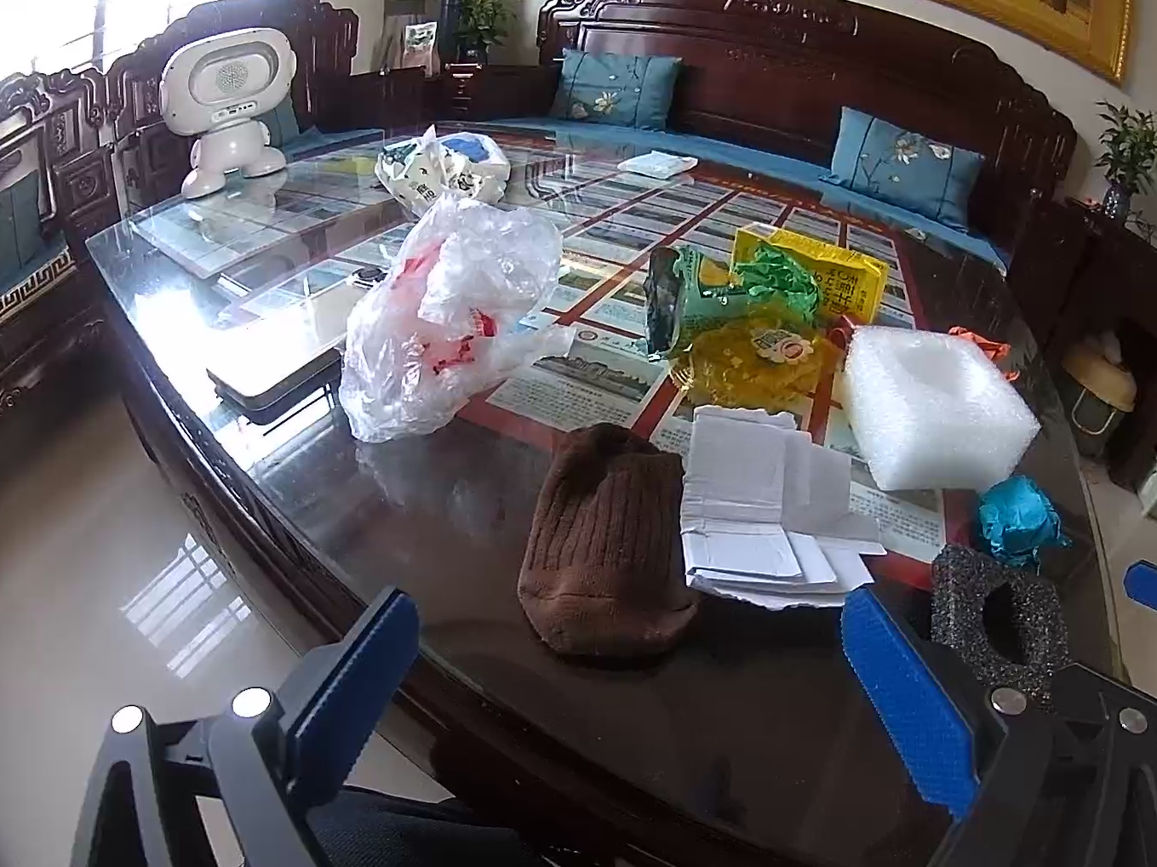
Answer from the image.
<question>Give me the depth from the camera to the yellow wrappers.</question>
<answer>264 mm</answer>
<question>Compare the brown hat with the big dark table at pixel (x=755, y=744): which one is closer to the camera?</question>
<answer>the big dark table</answer>
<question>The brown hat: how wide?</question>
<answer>55 mm</answer>
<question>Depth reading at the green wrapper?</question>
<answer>310 mm</answer>
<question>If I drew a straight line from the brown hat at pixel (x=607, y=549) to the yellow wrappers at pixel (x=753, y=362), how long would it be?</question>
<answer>139 mm</answer>
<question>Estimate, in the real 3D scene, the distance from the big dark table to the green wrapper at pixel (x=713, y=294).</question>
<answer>250 mm</answer>
